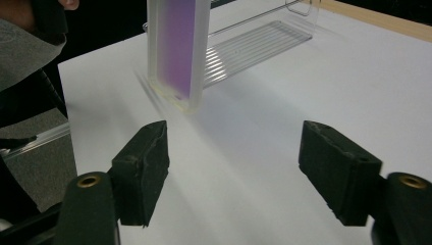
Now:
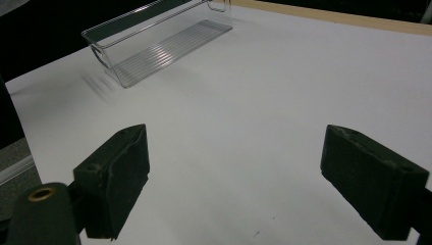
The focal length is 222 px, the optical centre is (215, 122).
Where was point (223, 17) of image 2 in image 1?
[304, 22]
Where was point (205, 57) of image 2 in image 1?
[279, 73]
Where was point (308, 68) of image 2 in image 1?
[424, 118]
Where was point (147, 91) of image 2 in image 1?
[208, 106]
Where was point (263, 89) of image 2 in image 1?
[359, 136]
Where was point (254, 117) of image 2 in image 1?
hidden
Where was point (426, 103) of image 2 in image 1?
out of view
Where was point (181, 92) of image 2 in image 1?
[250, 117]
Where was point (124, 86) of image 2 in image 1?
[182, 94]
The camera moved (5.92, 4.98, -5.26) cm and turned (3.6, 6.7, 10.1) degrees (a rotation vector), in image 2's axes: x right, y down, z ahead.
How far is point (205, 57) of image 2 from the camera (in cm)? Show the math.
Match in image 1: (279, 73)
Lens distortion: small
Without the rotation = (279, 73) rotated by (-3.6, -6.7, -10.1) degrees = (243, 81)
Parallax in x = 243 - 205 = 38 px
Pixels from centre = 243 - 215 = 28 px
Depth = (focal length * move right - pixels from centre * move ahead) / parallax = (222 * 5.92 - 28 * (-5.26)) / 38 = (1314.24 - (-147.28)) / 38 = 1461.52 / 38 = 38.5 cm
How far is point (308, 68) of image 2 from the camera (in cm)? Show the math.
Match in image 1: (424, 118)
Lens distortion: small
Without the rotation = (424, 118) rotated by (-3.6, -6.7, -10.1) degrees = (377, 101)
Parallax in x = 377 - 308 = 69 px
Pixels from centre = 377 - 215 = 162 px
Depth = (focal length * move right - pixels from centre * move ahead) / parallax = (222 * 5.92 - 162 * (-5.26)) / 69 = (1314.24 - (-852.12)) / 69 = 2166.36 / 69 = 31.4 cm
